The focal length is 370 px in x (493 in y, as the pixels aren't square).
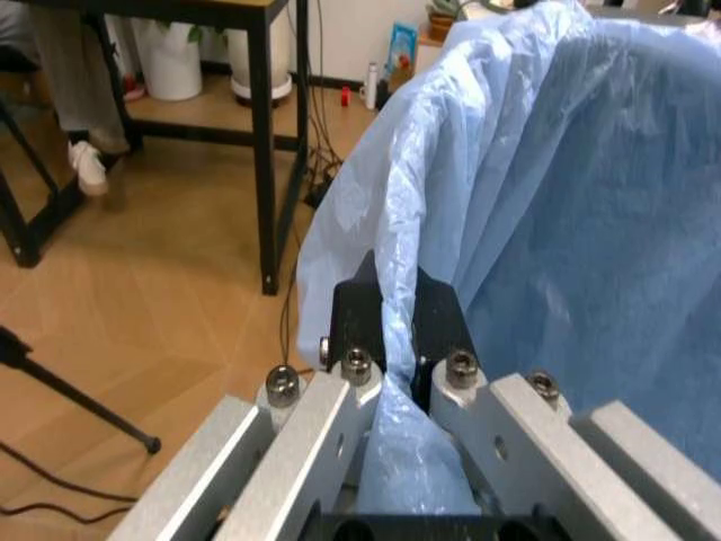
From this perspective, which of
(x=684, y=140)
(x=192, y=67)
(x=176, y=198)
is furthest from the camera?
(x=192, y=67)

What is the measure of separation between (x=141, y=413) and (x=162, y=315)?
30.1 cm

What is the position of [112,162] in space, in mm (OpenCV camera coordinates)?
(-1212, -405, 1766)

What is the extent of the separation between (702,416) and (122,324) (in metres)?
1.406

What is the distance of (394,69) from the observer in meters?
2.419

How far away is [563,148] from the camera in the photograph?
17.6 cm

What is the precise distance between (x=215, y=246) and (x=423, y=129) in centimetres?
150.3

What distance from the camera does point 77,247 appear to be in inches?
55.75

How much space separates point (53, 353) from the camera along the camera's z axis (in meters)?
1.110

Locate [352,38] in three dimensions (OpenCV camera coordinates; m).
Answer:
(-0.059, -1.239, 2.566)

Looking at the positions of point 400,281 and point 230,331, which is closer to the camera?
point 400,281

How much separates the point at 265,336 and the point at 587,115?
1.160 m

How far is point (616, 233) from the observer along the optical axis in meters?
0.179

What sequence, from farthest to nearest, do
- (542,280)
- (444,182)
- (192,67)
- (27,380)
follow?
(192,67)
(27,380)
(542,280)
(444,182)

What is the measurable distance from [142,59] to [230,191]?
1.115 meters

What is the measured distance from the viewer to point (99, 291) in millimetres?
1284

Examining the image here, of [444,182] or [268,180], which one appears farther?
[268,180]

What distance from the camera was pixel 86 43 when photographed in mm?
1384

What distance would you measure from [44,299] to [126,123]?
32.27 inches

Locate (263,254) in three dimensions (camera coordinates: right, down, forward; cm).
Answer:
(-33.1, -4.9, 124.3)

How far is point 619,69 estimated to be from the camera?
0.158 m

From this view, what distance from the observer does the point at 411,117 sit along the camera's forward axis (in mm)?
120

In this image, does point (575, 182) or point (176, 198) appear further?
point (176, 198)
